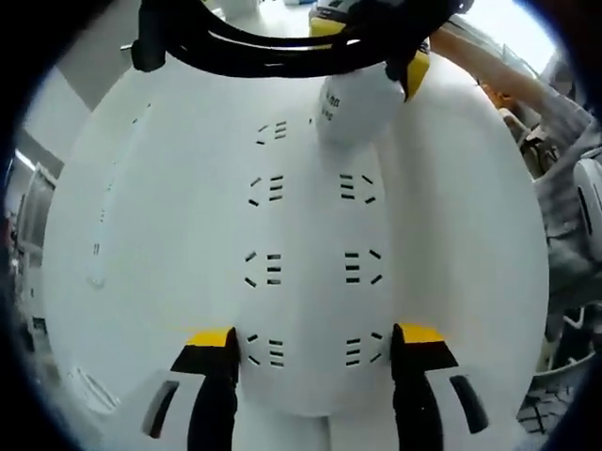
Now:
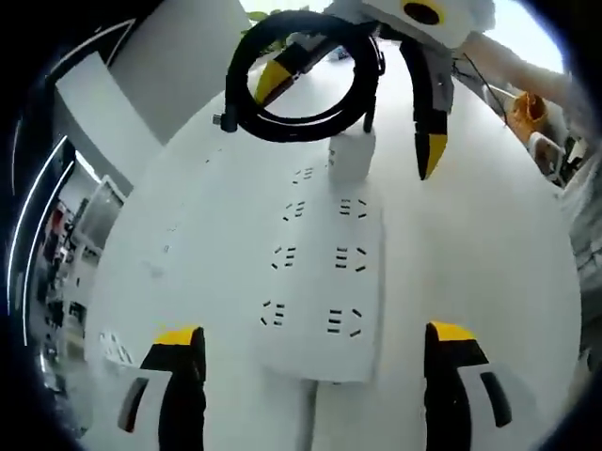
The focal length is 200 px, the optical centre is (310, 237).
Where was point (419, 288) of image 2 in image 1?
[421, 277]
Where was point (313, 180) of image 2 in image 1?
[291, 140]
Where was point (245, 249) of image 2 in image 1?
[196, 240]
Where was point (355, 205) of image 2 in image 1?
[353, 179]
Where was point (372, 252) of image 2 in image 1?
[382, 246]
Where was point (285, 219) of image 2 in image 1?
[254, 200]
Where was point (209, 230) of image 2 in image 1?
[143, 216]
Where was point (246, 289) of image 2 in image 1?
[210, 298]
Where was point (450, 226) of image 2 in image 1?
[446, 205]
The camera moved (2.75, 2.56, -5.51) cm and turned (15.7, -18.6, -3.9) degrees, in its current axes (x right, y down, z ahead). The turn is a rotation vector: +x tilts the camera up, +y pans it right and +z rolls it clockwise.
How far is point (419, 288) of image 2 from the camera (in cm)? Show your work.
In image 1: (421, 277)
Lens distortion: too large to triangulate
Depth ≈ 13.9 cm
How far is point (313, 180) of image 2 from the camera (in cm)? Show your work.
In image 1: (291, 140)
Lens distortion: too large to triangulate
Depth ≈ 18.2 cm
